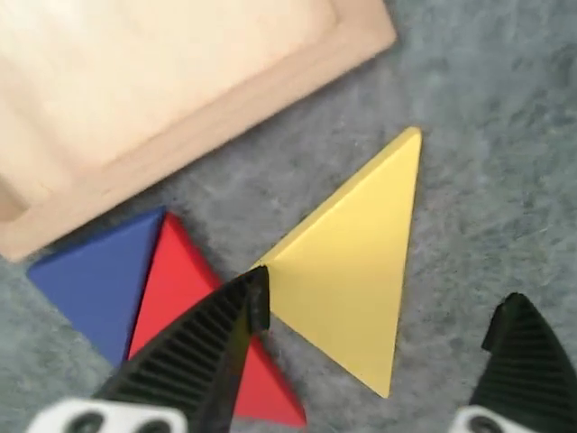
(1) Estimate the distance between the camera and the red triangle seen at (180, 271).
Solution: 13.0 cm
(2) What distance is the dark blue triangle seen at (98, 271) from the camera at?
Solution: 12.8 cm
(3) Find the depth of pixel (114, 415).
Solution: 7.3 cm
(4) Check: the yellow triangle seen at (352, 244) nearer than 30 cm to camera? True or false?
Solution: True
(5) Find which of pixel (322, 74) and pixel (404, 261) lies farther from the camera.
Solution: Pixel (404, 261)
(6) Distance of the red triangle seen at (180, 271) relative to the dark blue triangle seen at (98, 271)?
Solution: 2.5 cm
